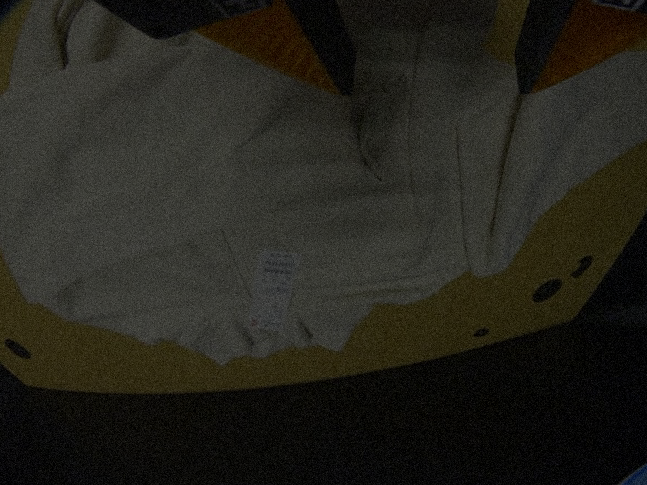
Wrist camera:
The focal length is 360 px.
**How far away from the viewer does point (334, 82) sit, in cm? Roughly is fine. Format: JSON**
{"estimate_cm": 14}

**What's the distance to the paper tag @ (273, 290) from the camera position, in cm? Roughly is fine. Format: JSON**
{"estimate_cm": 34}

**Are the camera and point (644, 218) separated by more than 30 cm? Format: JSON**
{"estimate": true}

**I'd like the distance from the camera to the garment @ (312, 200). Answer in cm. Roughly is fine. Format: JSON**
{"estimate_cm": 28}

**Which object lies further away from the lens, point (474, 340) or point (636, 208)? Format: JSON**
{"estimate": "point (474, 340)"}

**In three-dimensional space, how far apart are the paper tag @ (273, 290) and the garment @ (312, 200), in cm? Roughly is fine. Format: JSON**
{"estimate_cm": 12}

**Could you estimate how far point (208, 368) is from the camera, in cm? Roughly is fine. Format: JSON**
{"estimate_cm": 45}

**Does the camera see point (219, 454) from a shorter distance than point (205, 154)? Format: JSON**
{"estimate": false}

